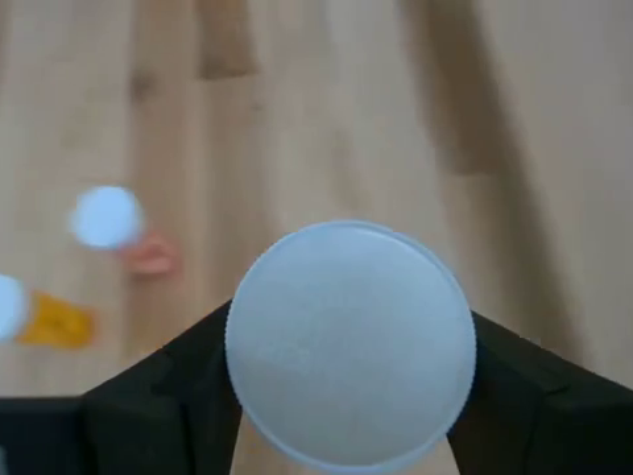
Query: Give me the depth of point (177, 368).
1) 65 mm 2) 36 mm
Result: 1)
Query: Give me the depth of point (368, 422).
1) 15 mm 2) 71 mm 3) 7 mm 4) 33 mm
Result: 2)
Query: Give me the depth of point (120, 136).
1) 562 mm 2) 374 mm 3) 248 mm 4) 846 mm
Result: 3)
